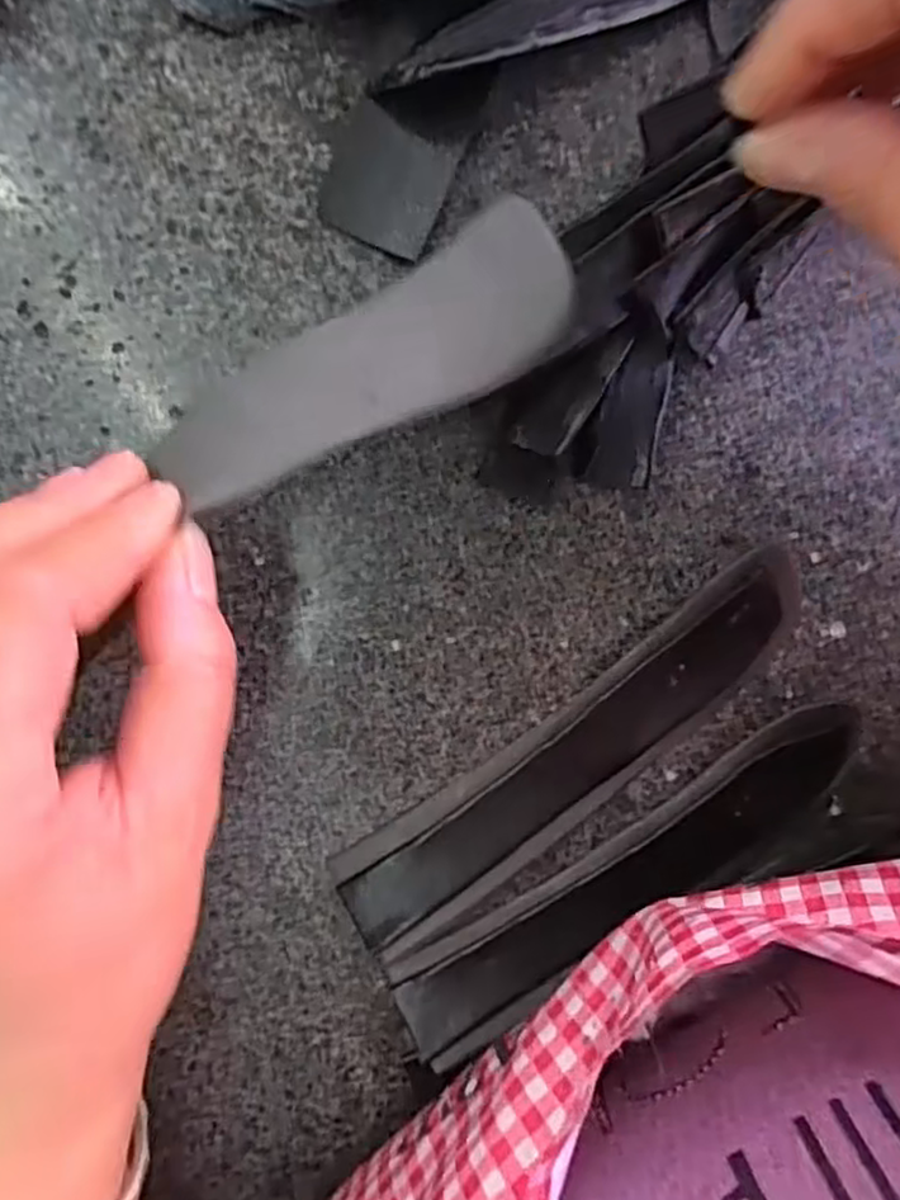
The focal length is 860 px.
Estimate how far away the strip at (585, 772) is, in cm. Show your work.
Endpoints: (354, 921), (799, 591)
Real span ~ 16.6 cm
Apparent span = sqrt((799 - 354)**2 + (921 - 591)**2) = 554 px
Depth = focal length * real span / apparent span = 860 * 16.6 / 554 = 25.8 cm
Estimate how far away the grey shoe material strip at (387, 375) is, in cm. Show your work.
Endpoints: (183, 503), (564, 252)
Real span ~ 10.5 cm
Apparent span = sqrt((564 - 183)**2 + (503 - 252)**2) = 456 px
Depth = focal length * real span / apparent span = 860 * 10.5 / 456 = 19.8 cm
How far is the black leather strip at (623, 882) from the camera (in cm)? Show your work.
Endpoints: (410, 1034), (858, 736)
Real span ~ 16.4 cm
Apparent span = sqrt((858 - 410)**2 + (1034 - 736)**2) = 538 px
Depth = focal length * real span / apparent span = 860 * 16.4 / 538 = 26.2 cm
